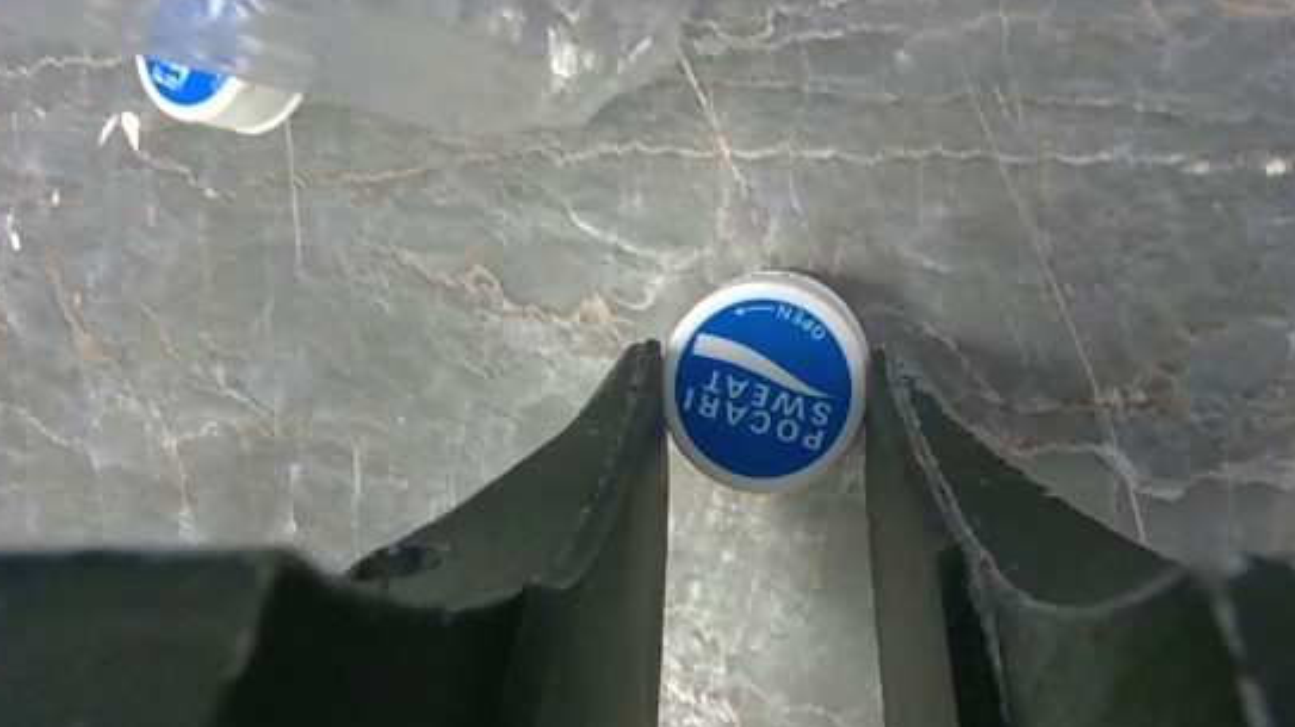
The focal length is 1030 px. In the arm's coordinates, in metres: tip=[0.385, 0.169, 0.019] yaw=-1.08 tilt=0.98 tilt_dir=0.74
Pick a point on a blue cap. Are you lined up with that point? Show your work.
Blue cap: pixel (769, 375)
Spot straight below the gripper: (773, 364)
Error right in the picture: about 0.006 m
Error up in the picture: about 0.000 m
Picture right, in the arm's axes = (cos(yaw), sin(yaw)) = (cos(-1.08), sin(-1.08)) = (0.471, -0.882)
Picture up, in the arm's axes = (-sin(yaw), cos(yaw)) = (0.882, 0.471)
Move = error right * picture right + error up * picture up = 0.006 * (0.471, -0.882) + 0.000 * (0.882, 0.471) = (0.003, -0.005) m
New position = tip + move = (0.385, 0.169) + (0.003, -0.005) = (0.388, 0.164) m
Length of the move = sqrt(0.003^2 + (-0.005)^2) = 0.006 m
Lined up (within 0.02 m)? 0.006 < 0.02, so yes
